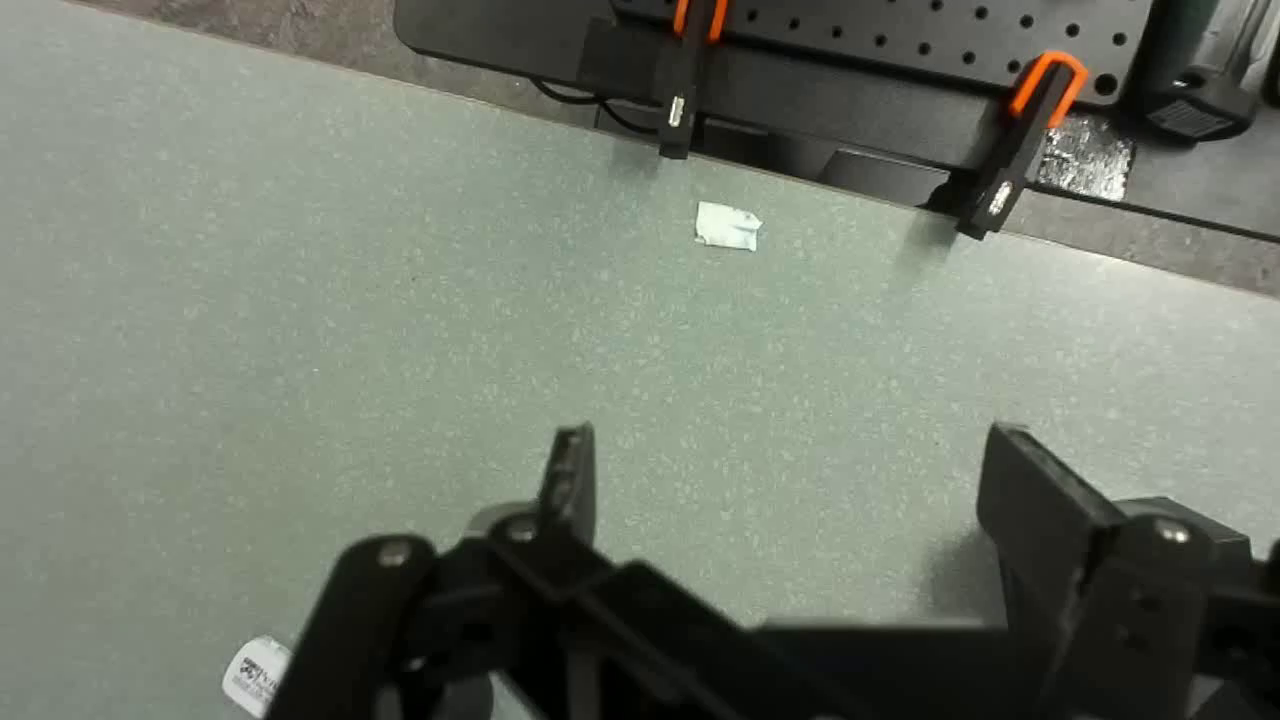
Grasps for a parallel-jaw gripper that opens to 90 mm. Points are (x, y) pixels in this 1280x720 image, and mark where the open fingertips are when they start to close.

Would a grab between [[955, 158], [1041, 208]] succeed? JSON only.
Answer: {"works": true}

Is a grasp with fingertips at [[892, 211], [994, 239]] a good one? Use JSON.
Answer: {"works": false, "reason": "off_balance"}

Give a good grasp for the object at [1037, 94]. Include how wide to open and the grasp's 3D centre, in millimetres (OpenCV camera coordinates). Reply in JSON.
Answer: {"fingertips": [[983, 139], [1042, 165]], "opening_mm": 38, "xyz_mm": [221, -125, 439]}

